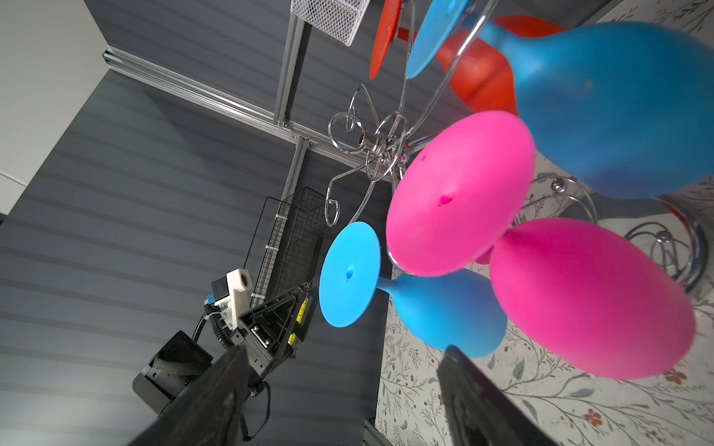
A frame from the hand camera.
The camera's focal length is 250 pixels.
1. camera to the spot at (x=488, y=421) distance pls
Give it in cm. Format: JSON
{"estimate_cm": 6.5}
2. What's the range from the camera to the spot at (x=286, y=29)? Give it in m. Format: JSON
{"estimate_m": 0.551}
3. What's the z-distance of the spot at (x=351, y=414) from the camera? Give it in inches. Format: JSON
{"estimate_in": 27.3}
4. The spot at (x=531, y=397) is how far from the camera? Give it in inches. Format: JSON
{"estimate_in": 13.4}
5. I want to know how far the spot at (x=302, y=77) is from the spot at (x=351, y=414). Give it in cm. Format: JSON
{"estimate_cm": 86.1}
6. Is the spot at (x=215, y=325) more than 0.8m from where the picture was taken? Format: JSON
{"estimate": false}
